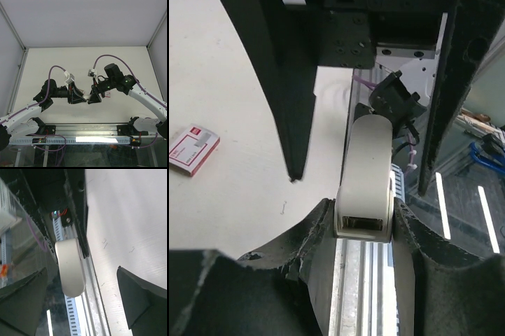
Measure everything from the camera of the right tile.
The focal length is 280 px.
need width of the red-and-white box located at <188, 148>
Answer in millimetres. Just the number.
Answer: 43
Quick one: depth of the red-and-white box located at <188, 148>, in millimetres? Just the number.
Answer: 337
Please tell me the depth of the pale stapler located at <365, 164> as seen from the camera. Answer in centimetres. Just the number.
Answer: 13.0
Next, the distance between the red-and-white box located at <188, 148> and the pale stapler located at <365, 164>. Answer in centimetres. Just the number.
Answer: 30.1
